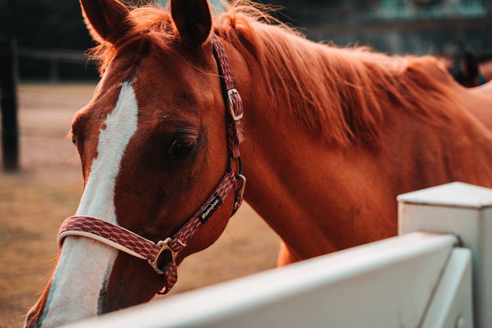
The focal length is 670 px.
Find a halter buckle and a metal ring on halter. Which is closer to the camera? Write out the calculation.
Halter buckle: at (239, 191), depth ≈ 103.8 cm
Metal ring on halter: at (161, 252), depth ≈ 92.2 cm
Depths: 92.2 < 103.8
Closer to the camera: metal ring on halter
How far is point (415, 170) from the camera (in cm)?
122.3
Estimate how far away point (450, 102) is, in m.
1.322
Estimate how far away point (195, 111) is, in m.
0.945
